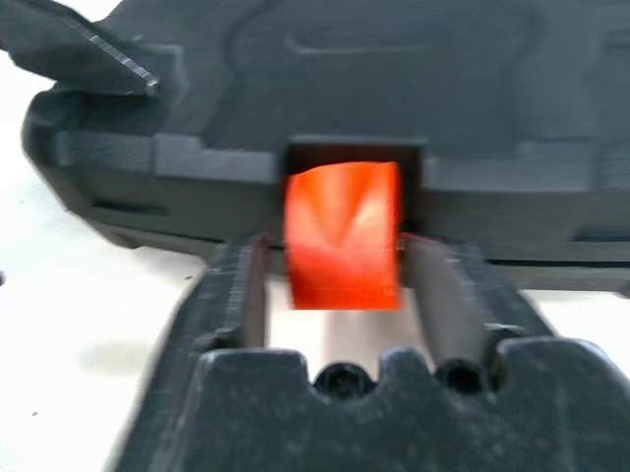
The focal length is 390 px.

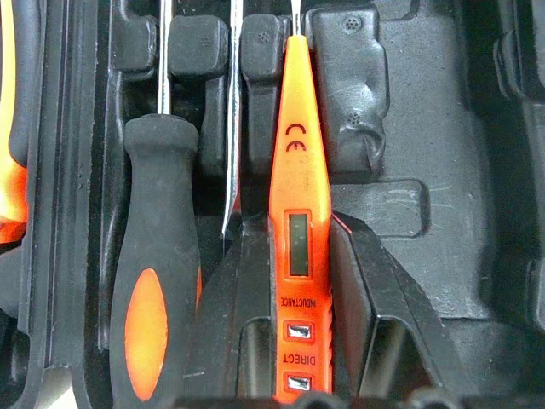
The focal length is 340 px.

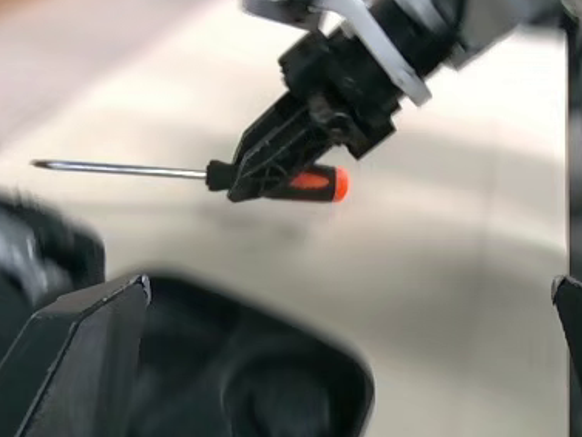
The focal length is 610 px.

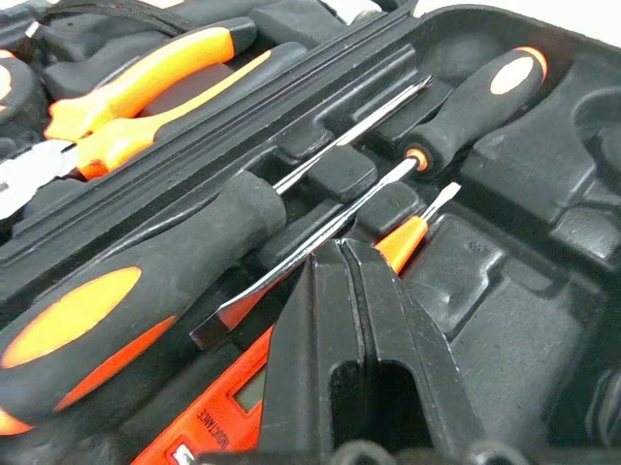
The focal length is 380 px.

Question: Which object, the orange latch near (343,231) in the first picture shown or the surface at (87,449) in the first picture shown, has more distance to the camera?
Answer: surface at (87,449) in the first picture shown

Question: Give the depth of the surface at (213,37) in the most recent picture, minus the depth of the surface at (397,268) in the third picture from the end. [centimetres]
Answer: 9.1

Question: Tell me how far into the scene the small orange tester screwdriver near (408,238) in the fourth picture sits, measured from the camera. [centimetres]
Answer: 10.6

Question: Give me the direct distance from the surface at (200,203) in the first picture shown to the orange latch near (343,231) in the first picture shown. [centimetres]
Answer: 4.7

